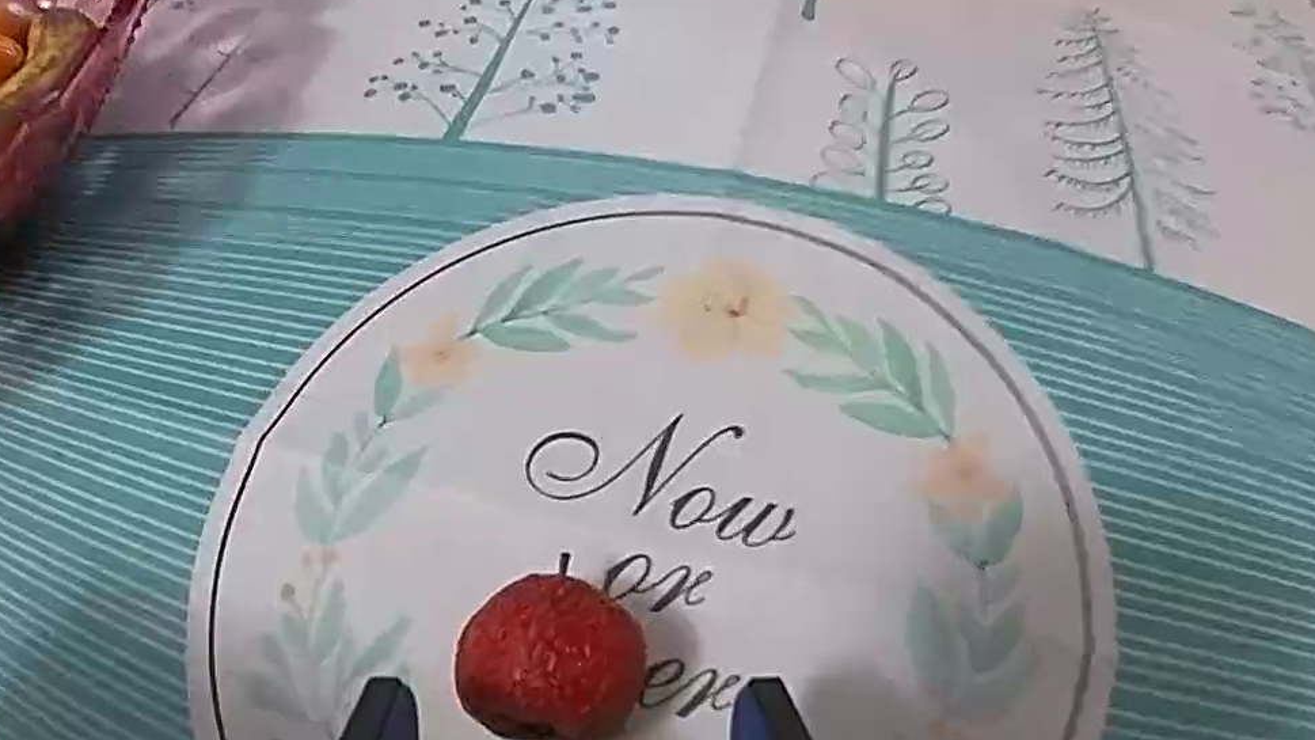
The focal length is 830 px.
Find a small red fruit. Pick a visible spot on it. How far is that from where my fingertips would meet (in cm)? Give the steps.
Where the fingertips would meet: pixel (579, 709), depth ≈ 12.9 cm
Small red fruit: pixel (551, 659), depth ≈ 13.4 cm
Ahead = object depth − fingertip depth = 13.4 − 12.9 = 0.5 cm
Right of the fingertips ≈ -0.5 cm
Down from the fingertips ≈ -0.7 cm
Straight-line distance = √(ahead² + right² + down²) = √(0.5² + (-0.5)² + (-0.7)²) = 1.0 cm
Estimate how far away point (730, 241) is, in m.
0.201
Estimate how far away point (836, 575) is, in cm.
15.9
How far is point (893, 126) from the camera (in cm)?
21.4
